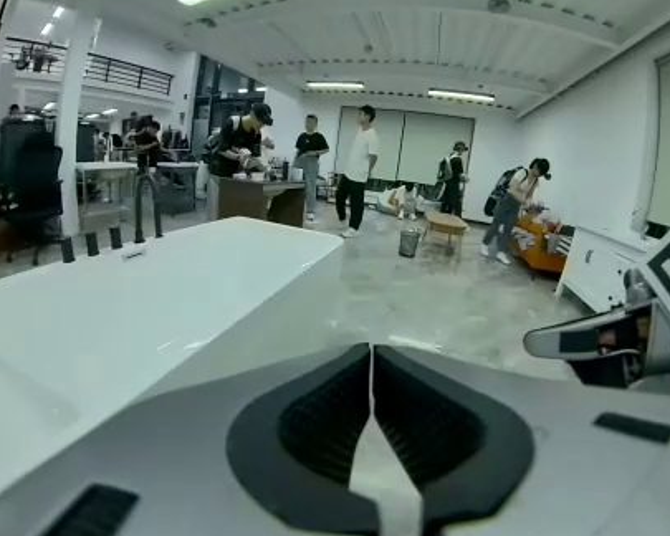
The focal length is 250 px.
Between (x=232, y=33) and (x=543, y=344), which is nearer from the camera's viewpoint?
(x=543, y=344)

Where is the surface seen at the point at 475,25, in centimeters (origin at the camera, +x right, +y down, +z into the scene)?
(163.8, -287.1, 184.2)

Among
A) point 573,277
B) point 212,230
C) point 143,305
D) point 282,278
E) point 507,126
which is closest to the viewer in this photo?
point 143,305

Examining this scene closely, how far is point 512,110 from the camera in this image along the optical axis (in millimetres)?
3835

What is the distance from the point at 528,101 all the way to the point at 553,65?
58.49 inches

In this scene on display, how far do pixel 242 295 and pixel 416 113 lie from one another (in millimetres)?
5472

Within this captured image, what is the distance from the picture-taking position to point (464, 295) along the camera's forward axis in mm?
2094

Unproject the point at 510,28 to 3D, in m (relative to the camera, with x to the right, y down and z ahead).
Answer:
(2.030, -2.770, 1.678)

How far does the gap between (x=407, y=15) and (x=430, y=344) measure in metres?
3.528

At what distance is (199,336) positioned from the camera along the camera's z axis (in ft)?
1.788

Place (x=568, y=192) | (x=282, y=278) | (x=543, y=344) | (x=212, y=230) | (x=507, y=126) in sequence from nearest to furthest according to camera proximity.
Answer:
1. (x=543, y=344)
2. (x=282, y=278)
3. (x=212, y=230)
4. (x=568, y=192)
5. (x=507, y=126)

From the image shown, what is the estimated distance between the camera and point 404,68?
3.353 m

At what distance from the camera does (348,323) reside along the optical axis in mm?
1640

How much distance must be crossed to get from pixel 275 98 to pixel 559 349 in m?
6.512

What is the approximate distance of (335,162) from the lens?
5381 millimetres

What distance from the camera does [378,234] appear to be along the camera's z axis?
3819 millimetres

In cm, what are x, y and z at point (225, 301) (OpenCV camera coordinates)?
(-30.2, 9.9, 68.7)

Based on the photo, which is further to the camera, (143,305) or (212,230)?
(212,230)

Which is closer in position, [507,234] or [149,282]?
[149,282]

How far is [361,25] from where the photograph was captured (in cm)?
238.1

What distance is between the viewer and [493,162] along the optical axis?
4.449 m

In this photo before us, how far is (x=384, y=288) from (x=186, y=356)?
181.4 centimetres

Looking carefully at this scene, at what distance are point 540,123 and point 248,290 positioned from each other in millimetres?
5498
